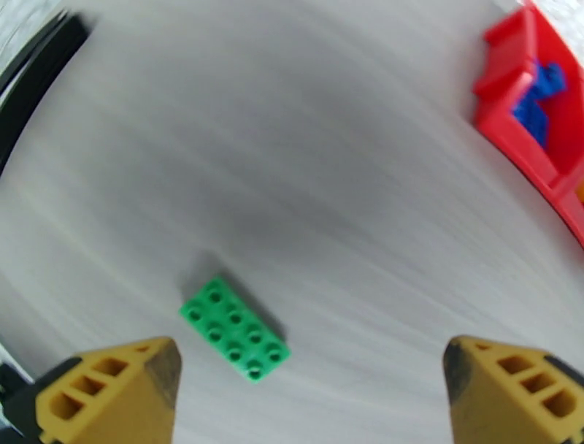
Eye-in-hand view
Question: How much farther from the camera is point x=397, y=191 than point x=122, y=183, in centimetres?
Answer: 4.5 centimeters

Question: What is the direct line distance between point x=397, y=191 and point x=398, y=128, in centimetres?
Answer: 4.8 centimeters

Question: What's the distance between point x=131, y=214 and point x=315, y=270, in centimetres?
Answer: 12.3 centimeters

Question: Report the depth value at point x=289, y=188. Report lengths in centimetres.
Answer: 19.2 centimeters

